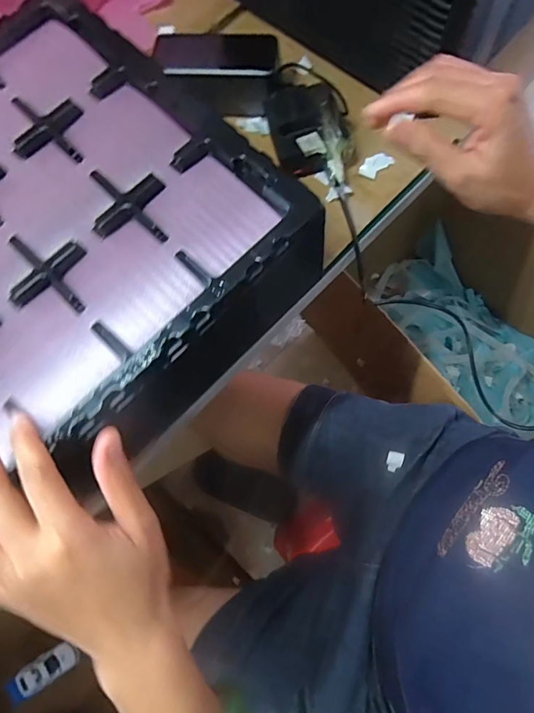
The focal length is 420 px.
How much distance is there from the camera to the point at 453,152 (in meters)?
0.31

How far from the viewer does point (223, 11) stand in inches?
21.51

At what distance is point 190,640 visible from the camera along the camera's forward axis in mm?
493

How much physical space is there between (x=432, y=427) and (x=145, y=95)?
44.9 cm

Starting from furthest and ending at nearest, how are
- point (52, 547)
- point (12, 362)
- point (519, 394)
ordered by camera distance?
point (519, 394) → point (12, 362) → point (52, 547)

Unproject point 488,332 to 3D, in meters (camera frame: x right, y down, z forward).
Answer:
(0.546, -0.049, 0.997)

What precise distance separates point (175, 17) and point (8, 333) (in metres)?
0.44

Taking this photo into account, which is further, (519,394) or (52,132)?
(519,394)

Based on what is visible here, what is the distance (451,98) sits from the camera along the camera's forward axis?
0.29m

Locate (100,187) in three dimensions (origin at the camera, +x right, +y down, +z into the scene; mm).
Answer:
(-129, -129, 367)

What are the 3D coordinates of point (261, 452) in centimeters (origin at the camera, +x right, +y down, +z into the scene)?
(-0.5, 14.1, 58.6)

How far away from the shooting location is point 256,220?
1.135ft

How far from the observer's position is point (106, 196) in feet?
1.19

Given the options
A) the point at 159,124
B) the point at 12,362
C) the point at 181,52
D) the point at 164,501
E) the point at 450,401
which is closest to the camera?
the point at 12,362

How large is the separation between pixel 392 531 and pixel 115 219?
15.50 inches

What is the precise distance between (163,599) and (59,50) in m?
0.46

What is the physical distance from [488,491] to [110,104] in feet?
1.44

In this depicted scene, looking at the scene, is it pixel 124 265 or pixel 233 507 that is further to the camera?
pixel 233 507

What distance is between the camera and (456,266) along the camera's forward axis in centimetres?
104.5

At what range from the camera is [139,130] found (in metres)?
0.38

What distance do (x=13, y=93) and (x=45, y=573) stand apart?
15.44 inches

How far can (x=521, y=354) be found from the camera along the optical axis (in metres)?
0.96

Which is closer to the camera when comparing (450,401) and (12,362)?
(12,362)
